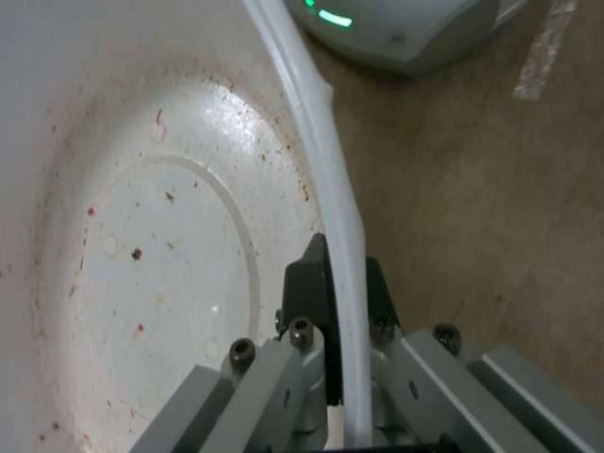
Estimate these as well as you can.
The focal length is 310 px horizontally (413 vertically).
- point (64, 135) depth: 17.4 centimeters
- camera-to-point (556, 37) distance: 55.5 centimeters
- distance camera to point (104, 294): 18.9 centimeters
